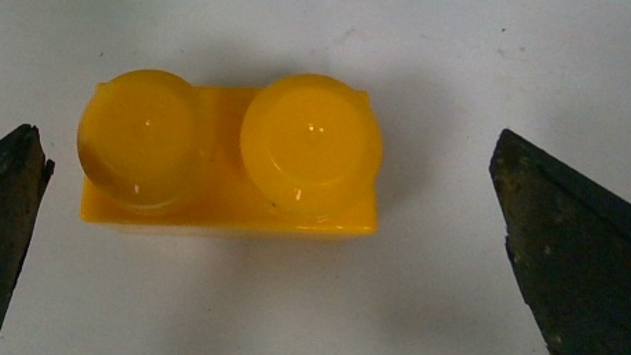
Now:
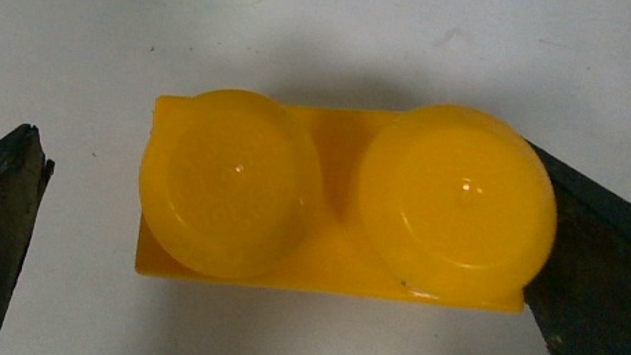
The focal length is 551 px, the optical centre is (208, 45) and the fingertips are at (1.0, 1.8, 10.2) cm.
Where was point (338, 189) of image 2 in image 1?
[235, 147]
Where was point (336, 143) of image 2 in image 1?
[233, 114]
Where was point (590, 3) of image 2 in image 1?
[460, 4]
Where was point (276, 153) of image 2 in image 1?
[176, 110]
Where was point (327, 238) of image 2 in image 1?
[226, 183]
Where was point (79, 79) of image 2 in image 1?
[39, 82]
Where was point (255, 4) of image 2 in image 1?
[186, 14]
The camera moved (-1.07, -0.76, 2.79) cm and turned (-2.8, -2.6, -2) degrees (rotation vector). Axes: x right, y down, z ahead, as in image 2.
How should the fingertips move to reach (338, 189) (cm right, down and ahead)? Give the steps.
In image 1: (235, 147)
Lens distortion: small
Corrected for the turn = (235, 147) rotated by (2.8, 2.6, 2) degrees = (257, 121)
Shift in x = 257 − 338 = -81 px
Pixels from centre = 257 − 208 = 49 px
Depth = (focal length × move right − pixels from centre × move ahead) / shift = (551 × (-1.07) − 49 × 2.79) / (-81) = (-589.57 − 136.71) / (-81) = -726.28 / (-81) = 9.0 cm
Right of the camera = (x − centre x) × depth / focal length = (338 − 208) × 9.0 / 551 = 2.1 cm
Down from the camera = (y − centre y) × depth / focal length = (189 − 45) × 9.0 / 551 = 2.4 cm
Offset = (right, down, depth) − fingertips = (2.1, 2.4, 9.0) − (1.0, 1.8, 10.2) = (1.1, 0.6, -1.2) cm
If I closed now, would that point be between the fingertips? yes
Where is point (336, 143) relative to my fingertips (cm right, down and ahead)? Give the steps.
In image 1: (233, 114)
Lens distortion: small
Corrected for the turn = (233, 114) rotated by (2.8, 2.6, 2) degrees = (256, 88)
Shift in x = 256 − 336 = -80 px
Pixels from centre = 256 − 208 = 48 px
Depth = (focal length × move right − pixels from centre × move ahead) / shift = (551 × (-1.07) − 48 × 2.79) / (-80) = (-589.57 − 133.92) / (-80) = -723.49 / (-80) = 9.0 cm
Right of the camera = (x − centre x) × depth / focal length = (336 − 208) × 9.0 / 551 = 2.1 cm
Down from the camera = (y − centre y) × depth / focal length = (143 − 45) × 9.0 / 551 = 1.6 cm
Offset = (right, down, depth) − fingertips = (2.1, 1.6, 9.0) − (1.0, 1.8, 10.2) = (1.1, -0.2, -1.2) cm
If I closed now, would that point be between the fingertips? yes
